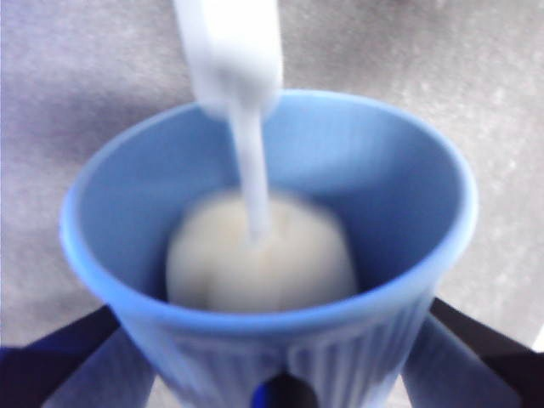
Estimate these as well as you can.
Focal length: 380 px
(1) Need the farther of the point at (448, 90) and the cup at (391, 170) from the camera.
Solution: The point at (448, 90)
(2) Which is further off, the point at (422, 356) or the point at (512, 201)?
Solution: The point at (512, 201)
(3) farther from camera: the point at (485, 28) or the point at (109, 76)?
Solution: The point at (485, 28)
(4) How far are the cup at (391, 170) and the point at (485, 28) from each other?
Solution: About 20.3 cm
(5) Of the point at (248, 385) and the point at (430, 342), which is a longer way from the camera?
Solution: The point at (430, 342)
